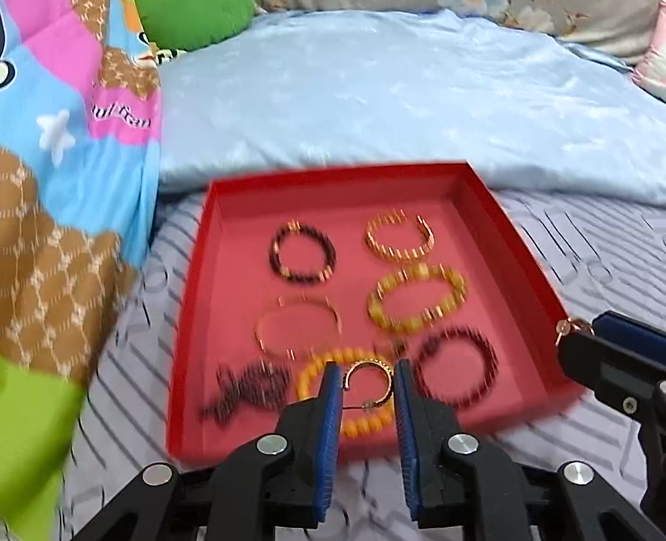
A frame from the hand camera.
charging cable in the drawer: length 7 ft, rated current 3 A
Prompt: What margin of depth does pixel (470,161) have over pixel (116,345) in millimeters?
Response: 105

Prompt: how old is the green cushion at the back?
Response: can't tell from a photo

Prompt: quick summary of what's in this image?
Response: A gripper holds a small gold-coloured hoop over a red tray of bracelets and other jewellery, on a bed with patterned fabrics around it.

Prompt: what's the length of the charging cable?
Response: 7 ft

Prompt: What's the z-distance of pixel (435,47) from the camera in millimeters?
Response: 705

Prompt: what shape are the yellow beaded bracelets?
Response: They're round, like rings.

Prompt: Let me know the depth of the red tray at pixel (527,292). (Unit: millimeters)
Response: 253

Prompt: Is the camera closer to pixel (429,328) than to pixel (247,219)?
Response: yes

